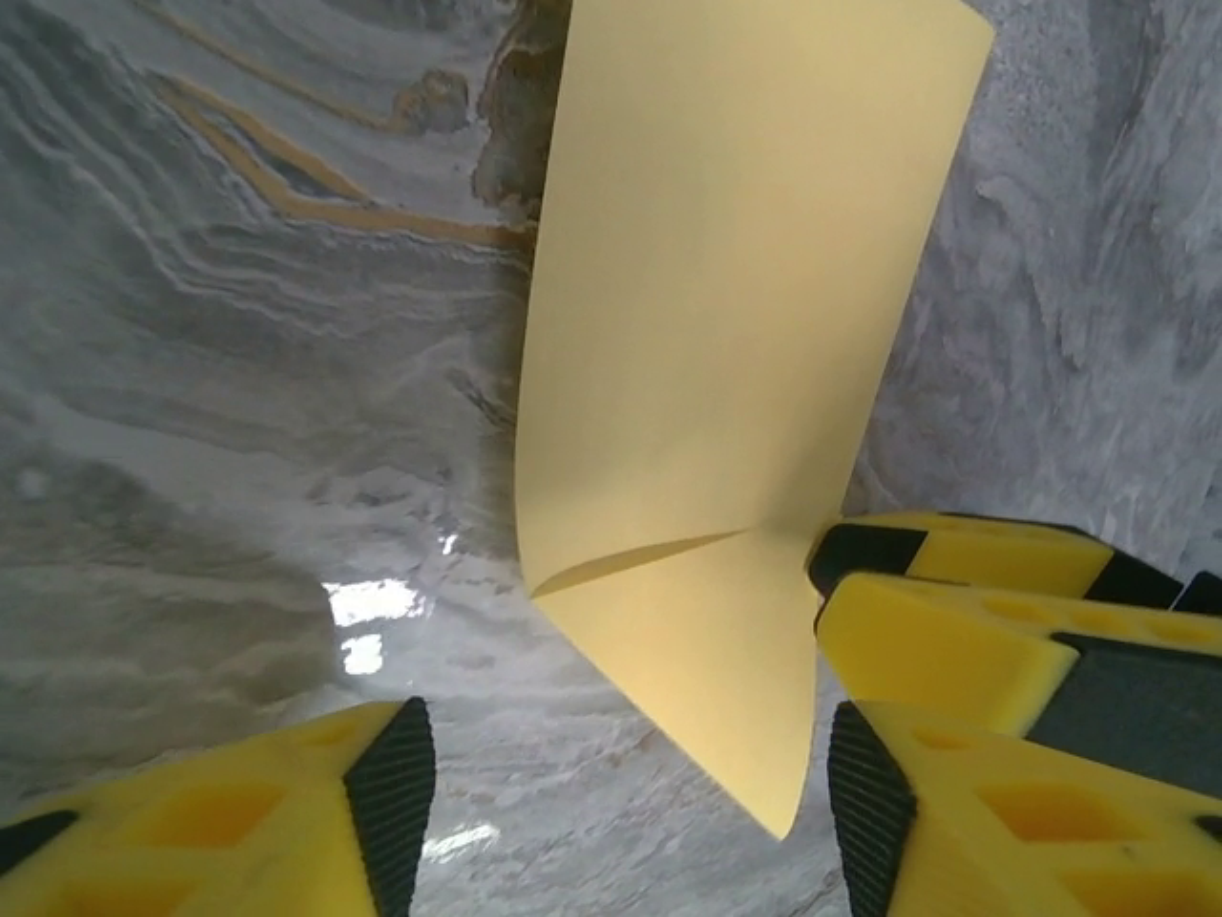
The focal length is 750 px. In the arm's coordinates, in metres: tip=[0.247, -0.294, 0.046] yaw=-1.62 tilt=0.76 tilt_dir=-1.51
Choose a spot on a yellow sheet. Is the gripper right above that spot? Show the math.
Yellow sheet: pixel (753, 151)
Going straight down, the gripper lands at: (488, 633)
Error right in the picture ≈ 0.053 m
Error up in the picture ≈ 0.069 m
Picture right, in the arm's axes = (cos(yaw), sin(yaw)) = (cos(-1.62), sin(-1.62)) = (-0.049, -0.999)
Picture up, in the arm's axes = (-sin(yaw), cos(yaw)) = (0.999, -0.049)
Move = error right * picture right + error up * picture up = 0.053 * (-0.049, -0.999) + 0.069 * (0.999, -0.049) = (0.066, -0.056) m
Target = tip + move = (0.247, -0.294) + (0.066, -0.056) = (0.313, -0.350) m
Distance to move = sqrt(0.066^2 + (-0.056)^2) = 0.087 m
Lined up (within 0.02 m)? 0.087 >= 0.02, so no
